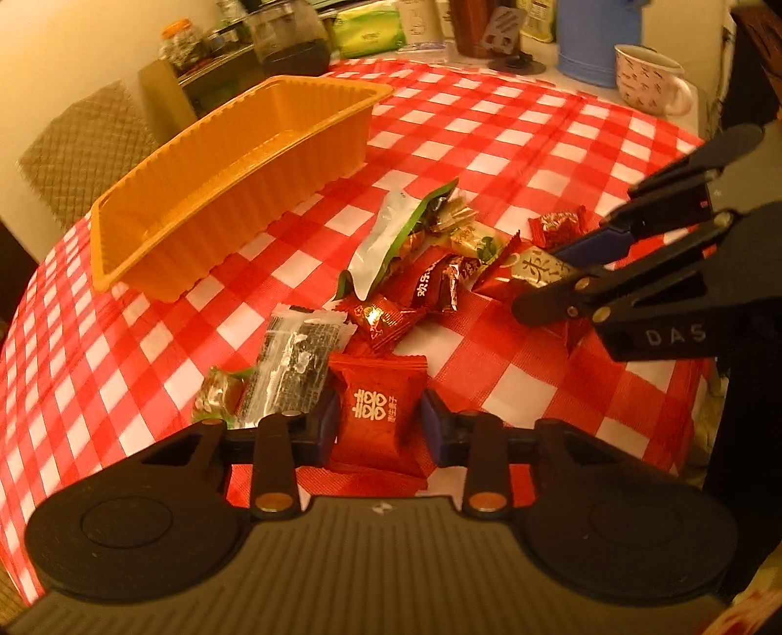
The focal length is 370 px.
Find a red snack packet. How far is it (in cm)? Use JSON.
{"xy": [384, 391], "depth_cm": 14.8}
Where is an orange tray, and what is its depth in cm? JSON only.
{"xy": [210, 208], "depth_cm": 22.0}
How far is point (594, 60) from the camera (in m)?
0.328
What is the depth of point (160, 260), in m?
0.215
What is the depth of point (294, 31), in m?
0.458
